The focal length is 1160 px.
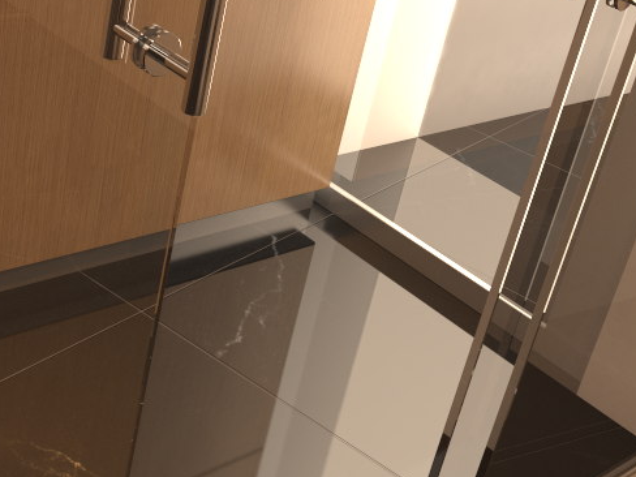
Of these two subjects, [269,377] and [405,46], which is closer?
[269,377]

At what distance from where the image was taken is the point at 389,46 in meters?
3.37

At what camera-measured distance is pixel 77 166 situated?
114 centimetres

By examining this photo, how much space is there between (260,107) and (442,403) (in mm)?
930

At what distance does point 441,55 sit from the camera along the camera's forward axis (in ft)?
10.7

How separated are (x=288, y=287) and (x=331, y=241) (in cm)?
33

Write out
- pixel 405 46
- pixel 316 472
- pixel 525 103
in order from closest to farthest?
pixel 316 472
pixel 525 103
pixel 405 46

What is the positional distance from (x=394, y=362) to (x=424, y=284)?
0.44m

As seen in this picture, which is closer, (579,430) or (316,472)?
(579,430)

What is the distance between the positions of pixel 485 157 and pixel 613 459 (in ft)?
3.03

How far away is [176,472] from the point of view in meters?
2.48

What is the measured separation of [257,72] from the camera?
10.2 ft

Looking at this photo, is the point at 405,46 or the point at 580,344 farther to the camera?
the point at 405,46

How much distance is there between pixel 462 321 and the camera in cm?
328

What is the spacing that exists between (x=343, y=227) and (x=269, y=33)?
0.78m

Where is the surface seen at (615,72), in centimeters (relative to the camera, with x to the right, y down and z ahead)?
(47, -26, 184)

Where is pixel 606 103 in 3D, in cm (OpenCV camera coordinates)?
(46, -22, 187)

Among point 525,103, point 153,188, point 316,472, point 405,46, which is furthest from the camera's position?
point 405,46

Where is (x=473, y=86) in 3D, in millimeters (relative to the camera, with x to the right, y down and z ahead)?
(427, -418, 3191)

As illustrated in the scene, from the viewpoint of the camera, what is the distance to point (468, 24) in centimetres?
316

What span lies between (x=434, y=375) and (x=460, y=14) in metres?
0.98

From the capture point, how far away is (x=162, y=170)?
122 centimetres

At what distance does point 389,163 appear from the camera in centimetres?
347
